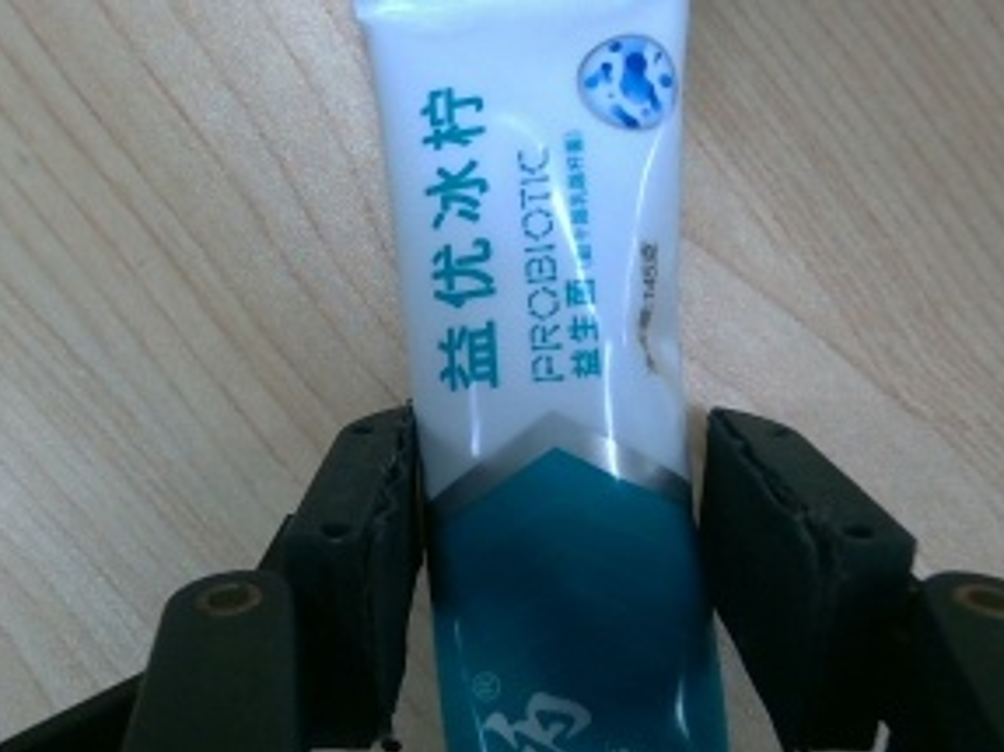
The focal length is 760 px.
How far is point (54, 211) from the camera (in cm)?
11.0
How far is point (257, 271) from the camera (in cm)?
11.0
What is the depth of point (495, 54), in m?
0.09
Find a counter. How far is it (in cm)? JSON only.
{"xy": [22, 316], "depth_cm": 11.0}
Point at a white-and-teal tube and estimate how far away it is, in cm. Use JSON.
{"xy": [554, 435], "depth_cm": 7.7}
